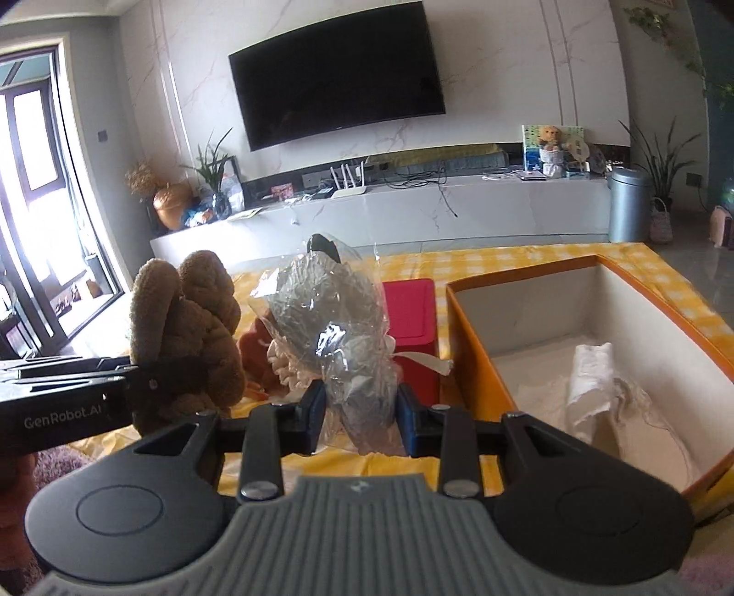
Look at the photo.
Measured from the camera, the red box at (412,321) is 0.29 m away.
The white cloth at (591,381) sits 0.22 m from the camera.
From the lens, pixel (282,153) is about 1.92 m away.
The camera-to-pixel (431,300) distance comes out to 0.31 m.
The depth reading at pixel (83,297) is 2.36 m.
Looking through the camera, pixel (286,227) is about 1.90 m away.
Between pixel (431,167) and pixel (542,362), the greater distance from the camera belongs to pixel (431,167).
